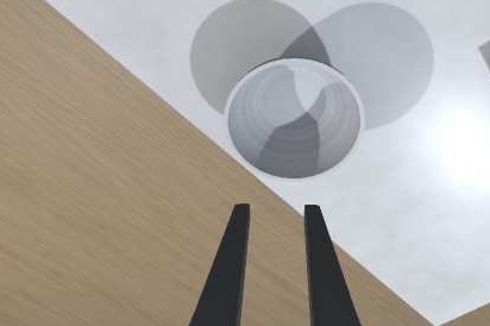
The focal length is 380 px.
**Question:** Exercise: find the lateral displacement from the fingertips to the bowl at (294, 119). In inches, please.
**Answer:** right 0.5

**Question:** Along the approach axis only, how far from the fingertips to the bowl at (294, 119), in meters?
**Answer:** 0.142

